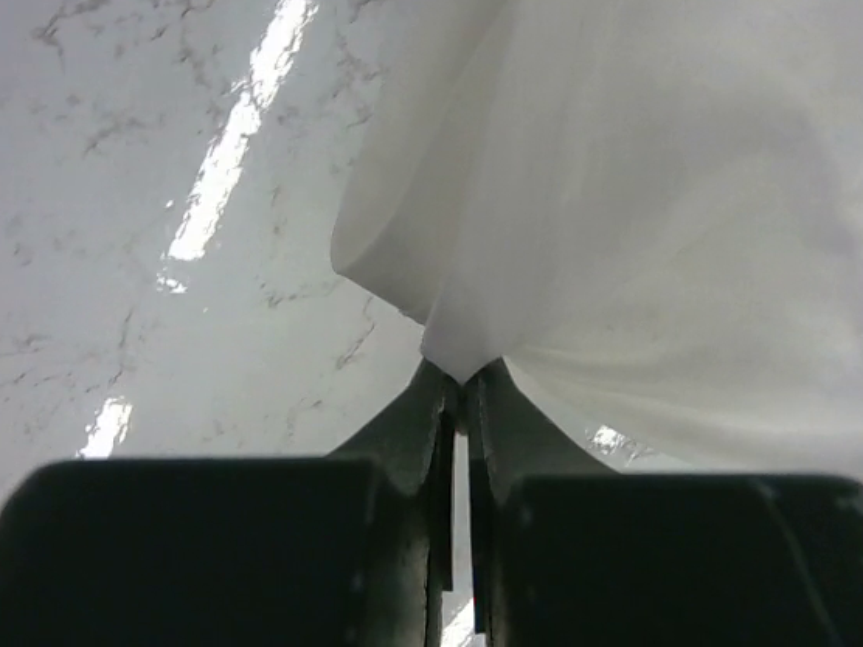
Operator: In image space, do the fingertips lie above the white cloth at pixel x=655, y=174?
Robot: No.
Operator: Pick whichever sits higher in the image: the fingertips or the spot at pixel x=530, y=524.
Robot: The fingertips are higher in the image.
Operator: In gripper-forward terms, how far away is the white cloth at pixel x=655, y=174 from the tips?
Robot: 6.5 centimeters forward.
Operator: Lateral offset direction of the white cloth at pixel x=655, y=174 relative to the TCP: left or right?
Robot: It's right for the white cloth at pixel x=655, y=174.
